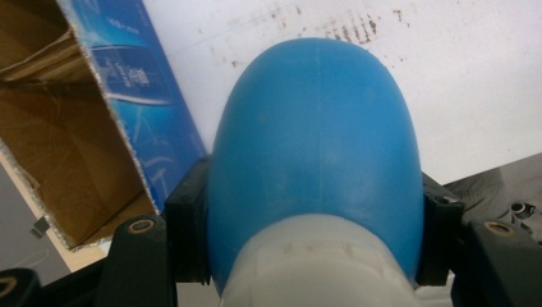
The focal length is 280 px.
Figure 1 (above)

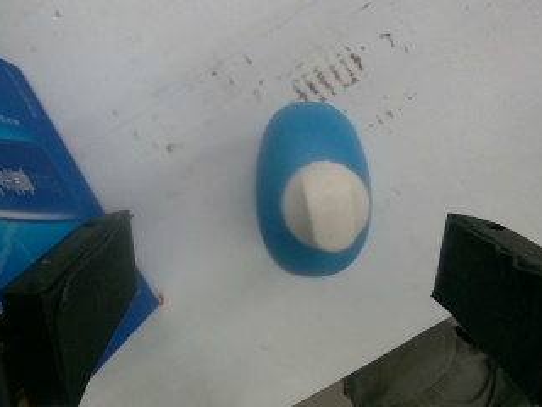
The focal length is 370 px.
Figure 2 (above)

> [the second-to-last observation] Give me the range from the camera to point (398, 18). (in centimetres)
34.4cm
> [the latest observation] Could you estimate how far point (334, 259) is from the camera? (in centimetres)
15.2cm
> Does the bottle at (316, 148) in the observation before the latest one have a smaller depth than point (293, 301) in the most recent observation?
Yep
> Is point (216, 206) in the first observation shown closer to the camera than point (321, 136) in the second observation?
Yep
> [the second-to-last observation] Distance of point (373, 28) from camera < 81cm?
Yep
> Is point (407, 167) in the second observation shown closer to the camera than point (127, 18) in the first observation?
Nope
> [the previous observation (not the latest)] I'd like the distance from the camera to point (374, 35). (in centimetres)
34.9cm
